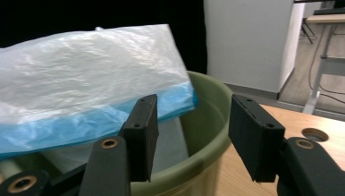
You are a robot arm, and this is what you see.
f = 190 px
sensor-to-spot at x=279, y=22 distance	5.1 ft
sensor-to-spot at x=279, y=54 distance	5.3 ft
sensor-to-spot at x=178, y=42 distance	5.4 ft
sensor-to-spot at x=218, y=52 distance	6.4 ft
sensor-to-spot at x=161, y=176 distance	0.4 ft
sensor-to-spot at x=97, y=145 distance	0.2 ft
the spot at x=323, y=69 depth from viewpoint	5.1 ft
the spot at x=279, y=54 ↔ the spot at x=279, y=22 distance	0.9 ft
